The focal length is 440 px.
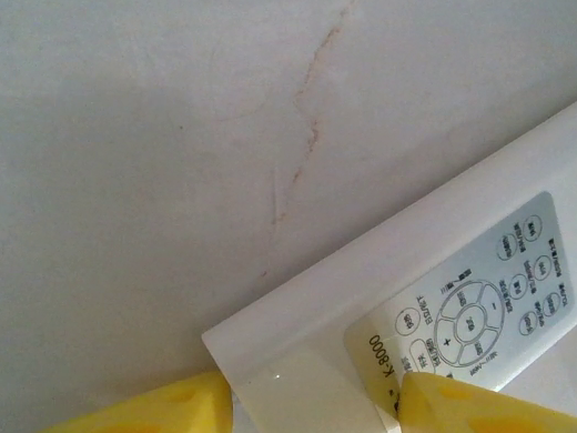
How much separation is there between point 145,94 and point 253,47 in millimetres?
22

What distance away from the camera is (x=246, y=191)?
89mm

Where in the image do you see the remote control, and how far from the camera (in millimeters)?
[475,242], 91 millimeters

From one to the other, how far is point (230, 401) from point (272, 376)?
1.5 cm

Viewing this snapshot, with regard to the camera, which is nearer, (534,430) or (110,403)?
(534,430)

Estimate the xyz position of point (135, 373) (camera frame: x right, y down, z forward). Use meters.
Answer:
(-0.030, 0.031, 0.086)

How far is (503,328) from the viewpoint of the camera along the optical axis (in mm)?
98

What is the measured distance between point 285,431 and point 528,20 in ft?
0.37

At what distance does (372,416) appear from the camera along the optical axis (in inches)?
3.51

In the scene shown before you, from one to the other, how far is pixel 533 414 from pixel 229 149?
0.07 metres

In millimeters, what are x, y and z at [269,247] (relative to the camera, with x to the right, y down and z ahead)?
(-4, 6, 93)

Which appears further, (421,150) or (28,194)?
(421,150)

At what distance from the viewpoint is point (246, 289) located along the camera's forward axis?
0.09 metres

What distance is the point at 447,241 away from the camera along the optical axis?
0.292 ft

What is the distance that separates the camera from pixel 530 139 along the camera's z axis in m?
0.10

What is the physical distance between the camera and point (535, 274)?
0.10 meters

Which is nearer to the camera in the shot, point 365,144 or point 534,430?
point 534,430

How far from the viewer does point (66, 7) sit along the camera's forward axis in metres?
0.07
